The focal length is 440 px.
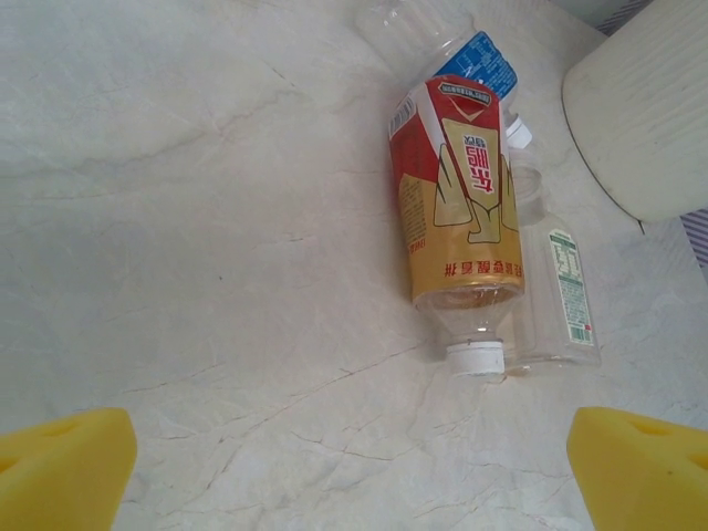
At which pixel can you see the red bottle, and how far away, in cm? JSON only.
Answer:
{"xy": [459, 220], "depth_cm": 23.8}

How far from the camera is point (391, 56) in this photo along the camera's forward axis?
0.332 m

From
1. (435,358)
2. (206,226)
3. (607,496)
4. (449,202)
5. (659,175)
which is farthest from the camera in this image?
(659,175)

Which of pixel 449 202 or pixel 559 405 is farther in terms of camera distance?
pixel 559 405

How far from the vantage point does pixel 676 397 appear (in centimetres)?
42.1

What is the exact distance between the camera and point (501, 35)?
47.0 centimetres

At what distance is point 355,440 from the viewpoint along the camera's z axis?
225mm

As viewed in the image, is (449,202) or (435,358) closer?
(449,202)

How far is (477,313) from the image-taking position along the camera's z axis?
24.2cm

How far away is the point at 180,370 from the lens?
19.1 centimetres

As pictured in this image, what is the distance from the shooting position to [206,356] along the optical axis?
7.81 inches

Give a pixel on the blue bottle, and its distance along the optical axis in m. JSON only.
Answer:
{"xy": [465, 60], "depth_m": 0.299}

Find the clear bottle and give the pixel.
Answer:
[558, 293]

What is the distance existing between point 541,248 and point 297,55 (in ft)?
0.672

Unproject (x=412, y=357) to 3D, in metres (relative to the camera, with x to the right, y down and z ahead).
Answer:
(0.039, 0.055, 0.262)

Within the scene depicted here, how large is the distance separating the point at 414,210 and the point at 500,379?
5.28 inches

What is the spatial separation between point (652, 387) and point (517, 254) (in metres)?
0.275

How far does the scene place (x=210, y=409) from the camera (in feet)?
0.631

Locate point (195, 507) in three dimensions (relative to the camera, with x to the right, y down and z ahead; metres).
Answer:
(-0.063, 0.099, 0.177)

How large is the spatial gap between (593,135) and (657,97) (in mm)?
65
